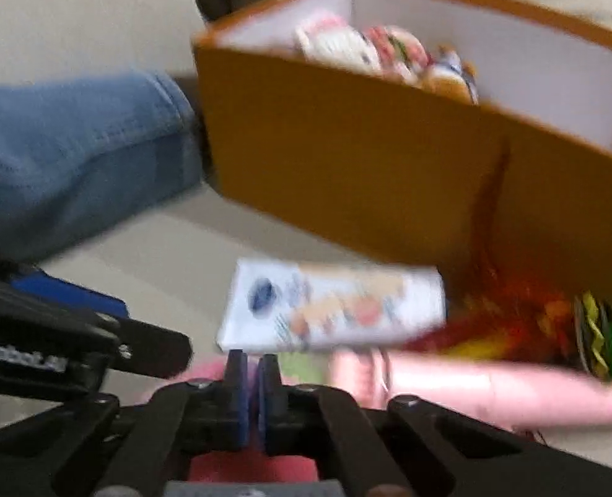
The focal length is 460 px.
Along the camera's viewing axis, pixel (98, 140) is 26.5 cm out.
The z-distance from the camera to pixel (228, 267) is 28.1 cm.
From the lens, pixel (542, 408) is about 17.9 cm away.
